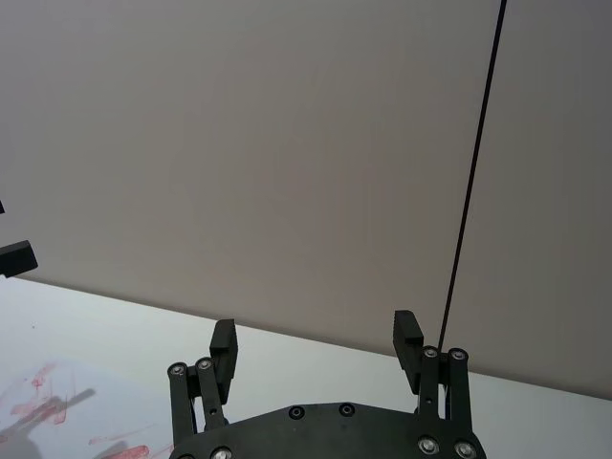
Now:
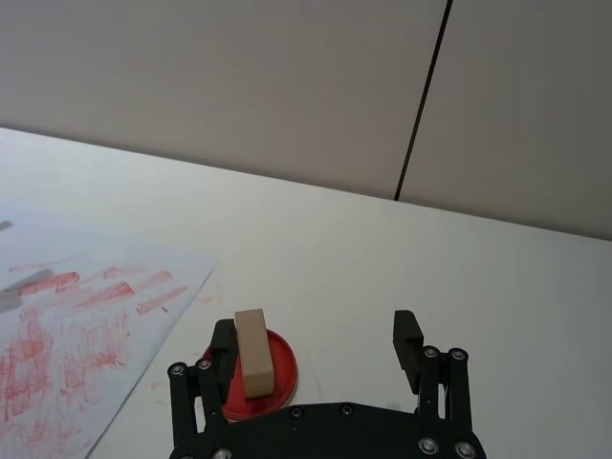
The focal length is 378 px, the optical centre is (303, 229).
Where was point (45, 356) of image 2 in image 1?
out of view
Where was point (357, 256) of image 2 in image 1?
hidden
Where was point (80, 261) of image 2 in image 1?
[150, 432]
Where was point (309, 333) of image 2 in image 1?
out of view
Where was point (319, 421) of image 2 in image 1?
on the gripper
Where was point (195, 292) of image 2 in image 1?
out of view
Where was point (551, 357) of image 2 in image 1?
out of view
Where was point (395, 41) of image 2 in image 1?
[424, 236]
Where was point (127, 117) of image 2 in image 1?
[195, 287]
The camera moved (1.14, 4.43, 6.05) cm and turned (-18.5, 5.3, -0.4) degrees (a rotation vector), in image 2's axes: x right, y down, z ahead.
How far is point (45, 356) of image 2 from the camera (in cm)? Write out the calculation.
Match in image 1: out of view, so can't triangulate
Estimated depth ≈ 25.2 cm
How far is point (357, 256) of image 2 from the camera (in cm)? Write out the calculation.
Match in image 1: hidden, so can't triangulate
Estimated depth ≈ 36.2 cm
